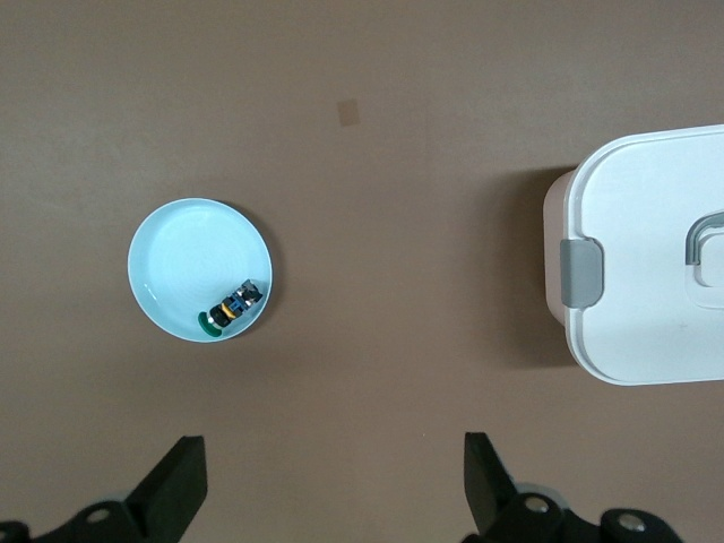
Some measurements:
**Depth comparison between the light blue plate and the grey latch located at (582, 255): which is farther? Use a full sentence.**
Of the pair the light blue plate and the grey latch located at (582, 255), the one farther out is the light blue plate.

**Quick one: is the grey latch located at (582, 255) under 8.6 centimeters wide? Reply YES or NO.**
YES

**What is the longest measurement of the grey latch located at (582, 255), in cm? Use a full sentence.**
Tip to tip, the grey latch located at (582, 255) measures about 6.2 centimeters.

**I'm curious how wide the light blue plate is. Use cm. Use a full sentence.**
The estimated width of the light blue plate is 18.5 centimeters.

